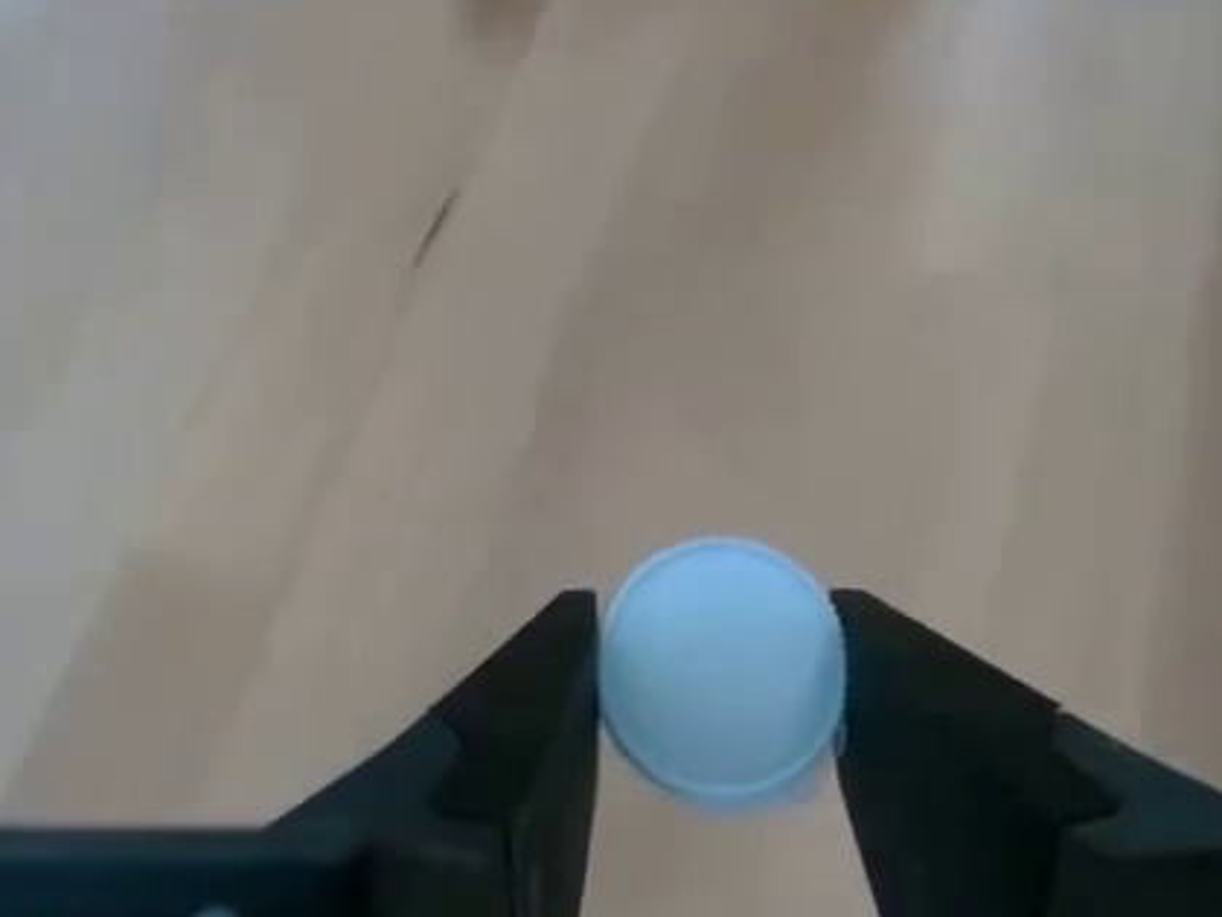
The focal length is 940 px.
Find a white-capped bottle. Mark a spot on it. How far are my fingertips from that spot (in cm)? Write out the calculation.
Where the fingertips would meet: pixel (723, 645), depth ≈ 10.9 cm
White-capped bottle: pixel (720, 668), depth ≈ 9.5 cm
Forward = object depth − fingertip depth = 9.5 − 10.9 = -1.4 cm
Right of the fingertips ≈ -0.2 cm
Down from the fingertips ≈ 0.0 cm
Straight-line distance = √(forward² + right² + down²) = √((-1.4)² + (-0.2)² + 0.0²) = 1.4 cm
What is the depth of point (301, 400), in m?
0.28
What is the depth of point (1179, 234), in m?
0.31
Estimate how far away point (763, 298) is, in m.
0.29
